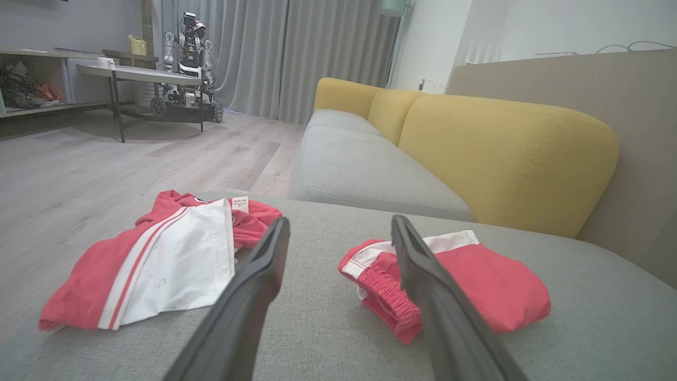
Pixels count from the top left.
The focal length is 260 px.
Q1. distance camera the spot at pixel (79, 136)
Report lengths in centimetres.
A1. Approximately 168.2 cm

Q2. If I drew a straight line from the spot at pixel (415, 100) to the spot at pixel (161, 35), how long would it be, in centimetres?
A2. Approximately 284.9 cm

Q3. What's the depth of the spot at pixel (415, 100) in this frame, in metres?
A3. Approximately 1.606 m

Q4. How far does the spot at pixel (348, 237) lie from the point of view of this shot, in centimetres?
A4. Approximately 42.6 cm

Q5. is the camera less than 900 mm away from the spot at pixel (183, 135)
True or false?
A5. False

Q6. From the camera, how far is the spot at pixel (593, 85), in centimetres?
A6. Approximately 79.6 cm

